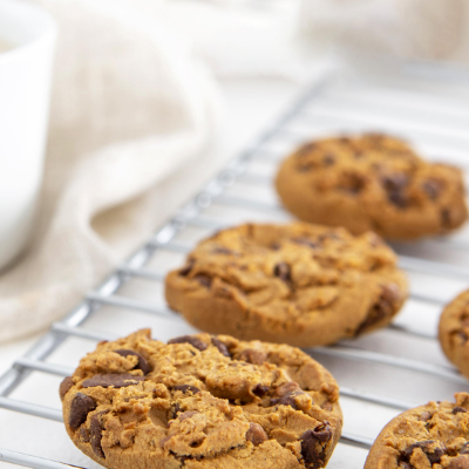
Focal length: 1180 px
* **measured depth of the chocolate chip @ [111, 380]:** 247 millimeters.
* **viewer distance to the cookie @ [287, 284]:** 295 millimeters.
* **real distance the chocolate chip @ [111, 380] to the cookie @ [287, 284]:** 63 millimeters.
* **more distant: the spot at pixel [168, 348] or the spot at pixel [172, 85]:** The spot at pixel [172, 85].
